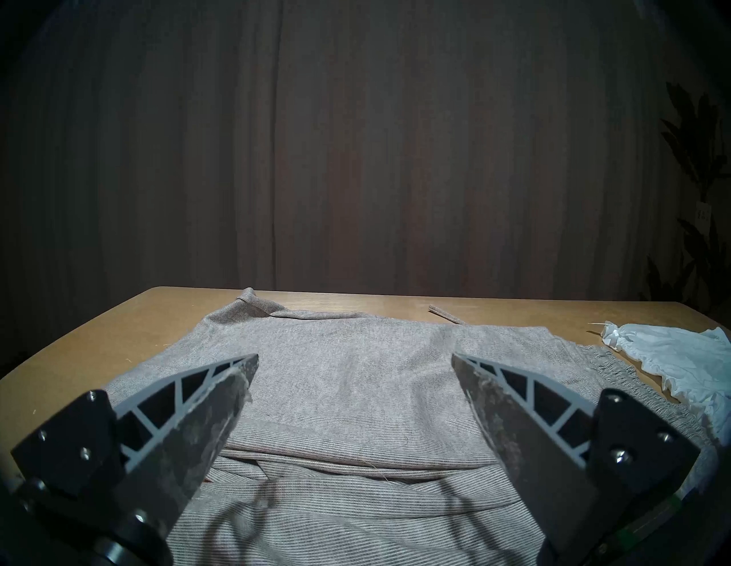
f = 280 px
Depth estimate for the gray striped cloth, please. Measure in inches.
6.6 inches

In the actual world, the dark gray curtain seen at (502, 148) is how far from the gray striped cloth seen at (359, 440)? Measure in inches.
41.3 inches

